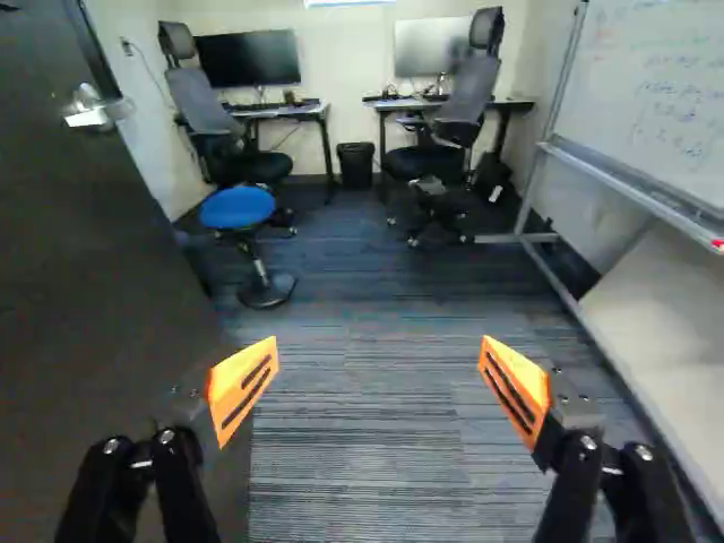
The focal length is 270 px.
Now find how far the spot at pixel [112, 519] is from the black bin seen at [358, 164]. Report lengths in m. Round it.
Roughly 2.89m in a straight line.
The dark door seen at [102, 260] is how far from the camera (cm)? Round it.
Close to 42cm.
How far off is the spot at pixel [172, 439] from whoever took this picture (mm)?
Depth: 101mm.
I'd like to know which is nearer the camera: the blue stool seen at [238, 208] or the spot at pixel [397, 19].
The blue stool seen at [238, 208] is closer to the camera.
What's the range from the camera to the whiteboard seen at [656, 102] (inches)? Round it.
Roughly 33in from the viewpoint.
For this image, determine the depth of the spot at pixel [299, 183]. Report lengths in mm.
It's 3005mm away.
